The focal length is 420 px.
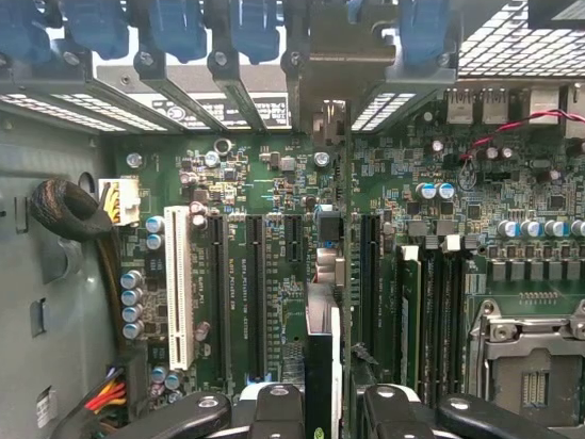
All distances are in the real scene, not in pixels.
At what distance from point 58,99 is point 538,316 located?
0.251m

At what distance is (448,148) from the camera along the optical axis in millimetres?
222

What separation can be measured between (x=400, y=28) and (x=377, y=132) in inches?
4.48

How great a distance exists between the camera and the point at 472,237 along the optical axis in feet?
0.698

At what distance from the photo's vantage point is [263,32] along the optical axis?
10.4 cm

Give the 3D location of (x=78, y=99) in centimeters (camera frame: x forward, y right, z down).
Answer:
(14.1, -7.1, -4.0)

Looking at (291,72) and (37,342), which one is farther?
(37,342)

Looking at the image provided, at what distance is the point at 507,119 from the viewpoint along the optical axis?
0.208 metres

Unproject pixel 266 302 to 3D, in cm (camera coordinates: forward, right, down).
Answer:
(23.1, -1.4, 4.6)

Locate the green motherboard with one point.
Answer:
[274,197]

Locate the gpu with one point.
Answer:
[320, 376]

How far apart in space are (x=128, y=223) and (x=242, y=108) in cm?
9.3

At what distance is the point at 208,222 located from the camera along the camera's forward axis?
0.224m

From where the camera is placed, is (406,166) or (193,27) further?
(406,166)

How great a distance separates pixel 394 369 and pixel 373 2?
18.7 centimetres

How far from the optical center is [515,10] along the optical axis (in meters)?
0.116

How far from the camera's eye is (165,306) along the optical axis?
0.232 meters

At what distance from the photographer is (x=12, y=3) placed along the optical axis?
10.0 cm

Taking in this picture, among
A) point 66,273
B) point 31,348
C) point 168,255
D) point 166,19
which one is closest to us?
point 166,19
